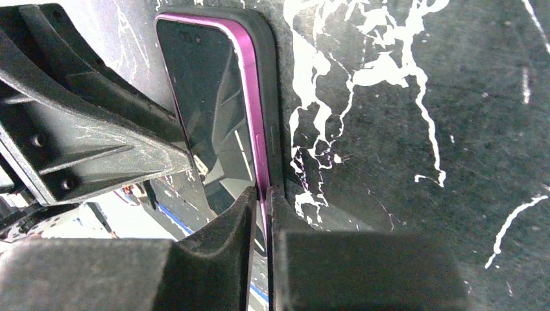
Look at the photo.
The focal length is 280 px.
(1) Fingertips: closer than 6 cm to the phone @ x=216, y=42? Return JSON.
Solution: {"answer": false}
